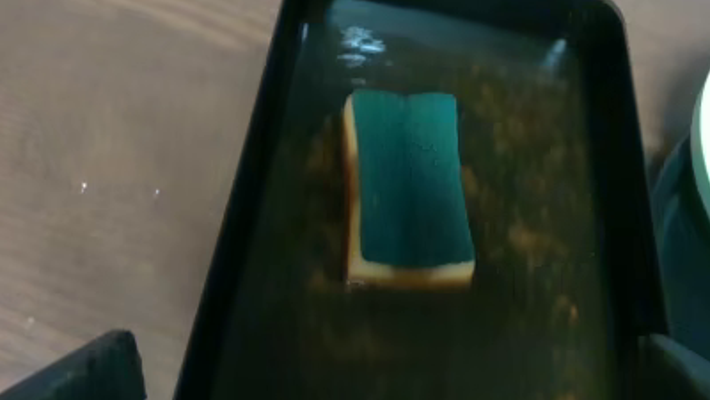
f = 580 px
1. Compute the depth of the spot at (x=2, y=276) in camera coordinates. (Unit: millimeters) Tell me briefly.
About 255 millimeters.
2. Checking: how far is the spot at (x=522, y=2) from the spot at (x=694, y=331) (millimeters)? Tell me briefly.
Estimated: 199 millimeters.
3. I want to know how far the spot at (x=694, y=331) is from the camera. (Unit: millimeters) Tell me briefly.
275 millimeters from the camera.
